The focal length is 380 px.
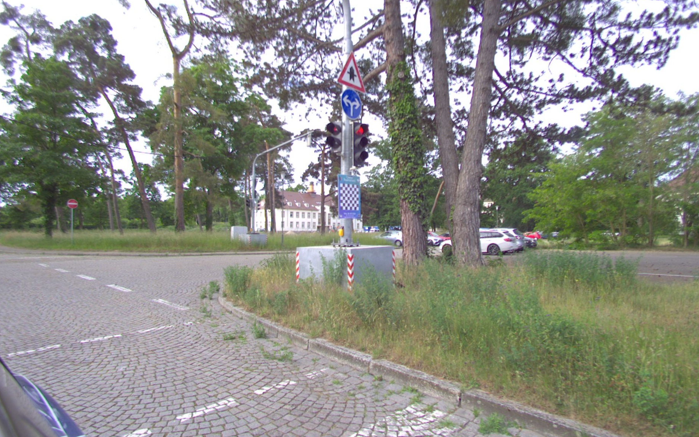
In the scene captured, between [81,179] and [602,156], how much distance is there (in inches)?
1421

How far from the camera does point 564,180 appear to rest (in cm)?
2759

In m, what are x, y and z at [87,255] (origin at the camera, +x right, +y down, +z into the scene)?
(-16.12, 2.18, 23.03)

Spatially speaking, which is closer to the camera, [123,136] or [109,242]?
[109,242]

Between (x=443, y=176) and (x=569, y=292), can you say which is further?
(x=443, y=176)

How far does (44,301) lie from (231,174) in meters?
30.1

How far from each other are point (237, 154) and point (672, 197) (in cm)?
3431

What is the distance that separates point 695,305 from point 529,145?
9325 mm

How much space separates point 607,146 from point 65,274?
103 ft

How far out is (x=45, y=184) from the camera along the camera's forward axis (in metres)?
25.2

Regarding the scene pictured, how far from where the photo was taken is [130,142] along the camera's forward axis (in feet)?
113

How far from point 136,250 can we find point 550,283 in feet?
79.1

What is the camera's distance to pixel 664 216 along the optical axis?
884 inches

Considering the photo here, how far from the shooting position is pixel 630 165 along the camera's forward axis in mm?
28274

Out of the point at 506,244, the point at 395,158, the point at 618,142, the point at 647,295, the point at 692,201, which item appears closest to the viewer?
the point at 647,295

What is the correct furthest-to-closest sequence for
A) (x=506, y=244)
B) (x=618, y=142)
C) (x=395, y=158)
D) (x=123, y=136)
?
(x=123, y=136), (x=618, y=142), (x=506, y=244), (x=395, y=158)

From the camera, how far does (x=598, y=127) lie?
2504 cm

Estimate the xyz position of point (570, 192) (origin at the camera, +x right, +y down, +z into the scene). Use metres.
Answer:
(14.99, -1.74, 25.75)

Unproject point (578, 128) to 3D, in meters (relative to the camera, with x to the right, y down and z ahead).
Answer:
(8.25, -3.14, 13.63)

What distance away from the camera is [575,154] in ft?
80.1

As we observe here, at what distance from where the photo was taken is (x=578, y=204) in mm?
28604

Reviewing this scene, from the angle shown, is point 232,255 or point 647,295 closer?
point 647,295

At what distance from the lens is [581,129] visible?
13.7 meters
